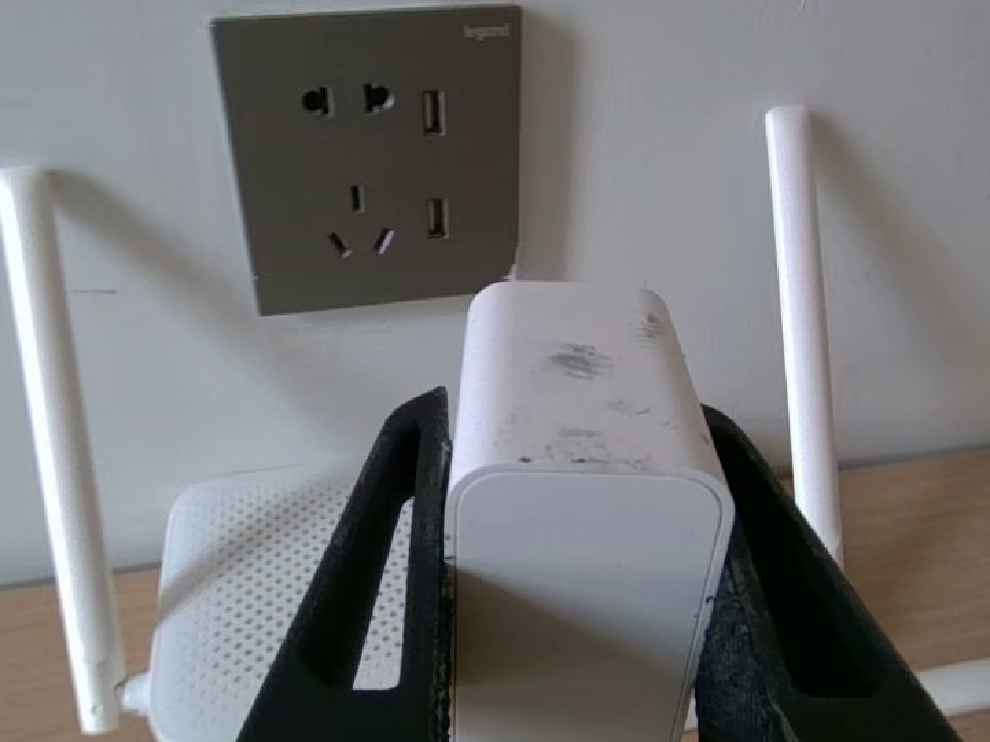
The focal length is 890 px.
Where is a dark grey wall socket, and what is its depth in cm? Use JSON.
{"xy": [375, 91], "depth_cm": 26.3}
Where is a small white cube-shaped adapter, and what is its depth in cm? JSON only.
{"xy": [588, 503], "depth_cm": 8.9}
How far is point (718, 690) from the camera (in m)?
0.09
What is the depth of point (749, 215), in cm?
32.7
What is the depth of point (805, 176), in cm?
29.4
